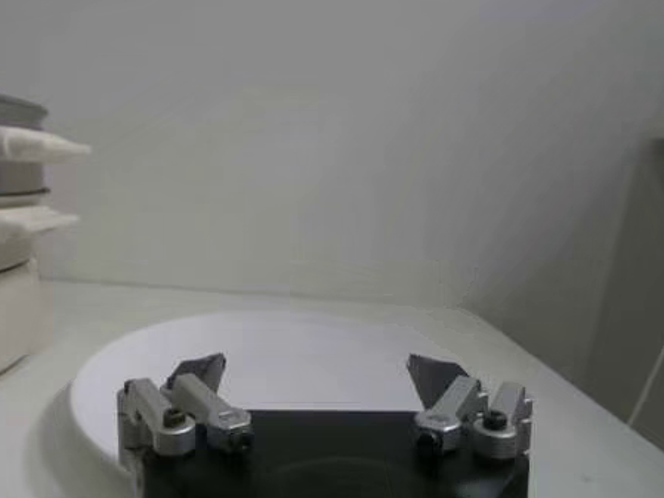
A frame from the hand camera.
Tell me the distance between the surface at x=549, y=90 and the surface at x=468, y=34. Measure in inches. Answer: They're about 5.4 in apart.
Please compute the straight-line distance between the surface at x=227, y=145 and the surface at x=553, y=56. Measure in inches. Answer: Around 18.1 in, point to point.
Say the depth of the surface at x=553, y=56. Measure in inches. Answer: 26.9 in.
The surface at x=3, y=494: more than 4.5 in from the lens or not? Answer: yes
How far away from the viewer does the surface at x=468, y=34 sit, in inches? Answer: 26.4 in from the camera.
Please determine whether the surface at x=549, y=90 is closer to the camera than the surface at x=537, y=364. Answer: no
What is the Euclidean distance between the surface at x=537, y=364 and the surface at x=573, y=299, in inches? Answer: I get 10.6 in.
